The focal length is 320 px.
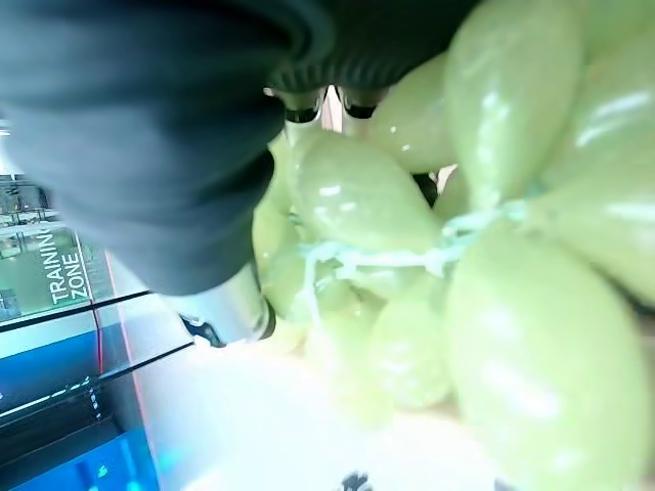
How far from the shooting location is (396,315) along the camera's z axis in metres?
0.080

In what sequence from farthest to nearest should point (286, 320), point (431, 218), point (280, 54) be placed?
point (286, 320), point (431, 218), point (280, 54)

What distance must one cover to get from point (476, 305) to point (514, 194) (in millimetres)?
22

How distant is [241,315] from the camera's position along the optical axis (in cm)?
9.1

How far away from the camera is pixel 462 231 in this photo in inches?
2.69

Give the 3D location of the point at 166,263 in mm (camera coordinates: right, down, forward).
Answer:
(-31, 0, 69)

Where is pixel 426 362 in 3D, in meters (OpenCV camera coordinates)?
(0.027, 0.023, 0.076)

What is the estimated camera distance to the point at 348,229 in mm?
77

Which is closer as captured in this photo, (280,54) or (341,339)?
(280,54)

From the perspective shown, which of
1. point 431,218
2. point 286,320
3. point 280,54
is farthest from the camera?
point 286,320

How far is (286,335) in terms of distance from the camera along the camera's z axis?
11.0 centimetres

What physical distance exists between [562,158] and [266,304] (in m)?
0.079

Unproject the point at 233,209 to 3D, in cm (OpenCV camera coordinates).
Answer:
(-1.5, -1.0, 6.2)

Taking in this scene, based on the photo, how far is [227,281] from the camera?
0.079 metres

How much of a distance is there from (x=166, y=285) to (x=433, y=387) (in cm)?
6.7

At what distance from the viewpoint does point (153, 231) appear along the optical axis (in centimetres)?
6.2

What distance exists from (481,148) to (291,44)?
38mm

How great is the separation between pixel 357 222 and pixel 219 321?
0.152ft

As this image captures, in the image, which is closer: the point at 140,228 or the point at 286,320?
the point at 140,228

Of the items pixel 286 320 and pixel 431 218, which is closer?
pixel 431 218

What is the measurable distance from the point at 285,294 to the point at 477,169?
60 mm

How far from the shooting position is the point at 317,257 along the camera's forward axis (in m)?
0.089

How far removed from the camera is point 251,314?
0.307 ft
